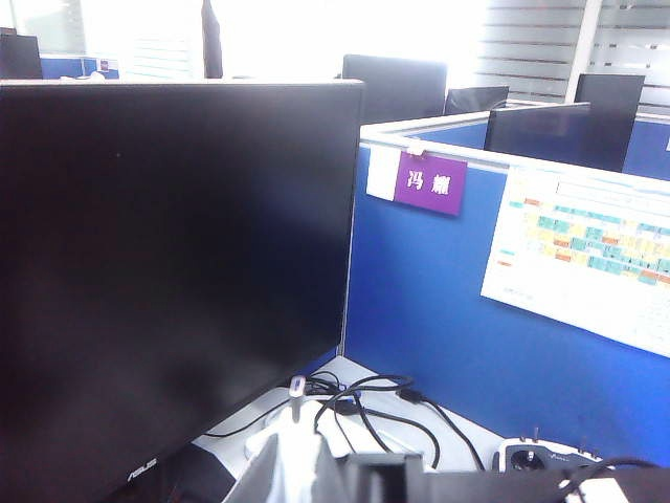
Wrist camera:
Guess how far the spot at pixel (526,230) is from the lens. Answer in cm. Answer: It's roughly 68.4 centimeters from the lens.
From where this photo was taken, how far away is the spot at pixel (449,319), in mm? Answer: Looks like 805 millimeters.
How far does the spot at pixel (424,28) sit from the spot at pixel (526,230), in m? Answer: 1.666 meters or so.
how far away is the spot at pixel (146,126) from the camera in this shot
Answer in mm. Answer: Roughly 356 millimeters from the viewpoint.
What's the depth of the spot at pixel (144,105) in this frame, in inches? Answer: Around 13.8 inches.
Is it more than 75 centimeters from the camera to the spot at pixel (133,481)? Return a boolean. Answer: false
